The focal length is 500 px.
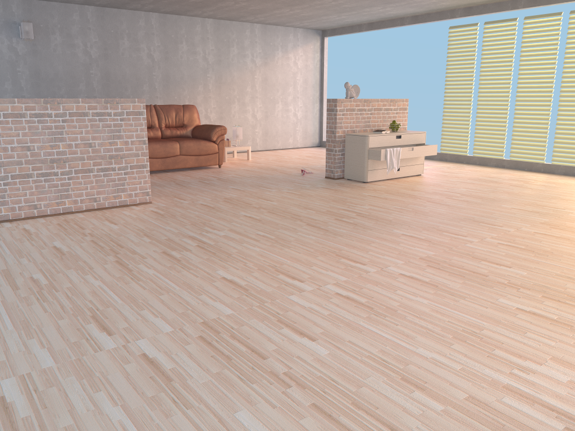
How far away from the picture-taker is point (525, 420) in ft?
5.53

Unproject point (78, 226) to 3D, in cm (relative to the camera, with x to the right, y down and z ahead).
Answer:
(-177, 9, 423)

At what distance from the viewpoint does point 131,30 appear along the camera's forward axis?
825 cm

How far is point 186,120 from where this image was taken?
8.01 meters

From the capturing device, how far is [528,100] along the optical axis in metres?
7.36

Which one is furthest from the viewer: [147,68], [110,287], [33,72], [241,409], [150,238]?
[147,68]

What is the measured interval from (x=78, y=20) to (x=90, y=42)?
13.8 inches

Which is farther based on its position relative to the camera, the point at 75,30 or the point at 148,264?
the point at 75,30

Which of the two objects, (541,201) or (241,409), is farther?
(541,201)

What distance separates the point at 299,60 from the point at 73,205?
22.7 ft

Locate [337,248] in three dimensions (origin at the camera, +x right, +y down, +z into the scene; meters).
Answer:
(0.36, 0.24, 3.60)

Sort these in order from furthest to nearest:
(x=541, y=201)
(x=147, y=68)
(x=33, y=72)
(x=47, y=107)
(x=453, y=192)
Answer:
(x=147, y=68), (x=33, y=72), (x=453, y=192), (x=541, y=201), (x=47, y=107)

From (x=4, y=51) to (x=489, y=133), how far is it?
7438mm

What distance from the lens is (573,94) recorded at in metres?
6.88

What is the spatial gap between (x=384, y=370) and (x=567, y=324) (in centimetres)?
106

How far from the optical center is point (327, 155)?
6.72 metres

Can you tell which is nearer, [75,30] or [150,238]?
[150,238]

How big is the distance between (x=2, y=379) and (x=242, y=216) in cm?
281

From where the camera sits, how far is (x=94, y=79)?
8.04 meters

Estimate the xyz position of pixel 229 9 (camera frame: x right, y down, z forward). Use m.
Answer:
(-0.93, -3.35, 8.09)

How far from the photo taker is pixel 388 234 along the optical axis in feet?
13.0

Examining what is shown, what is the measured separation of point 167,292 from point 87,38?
6.52 metres

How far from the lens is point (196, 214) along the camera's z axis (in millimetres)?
4656
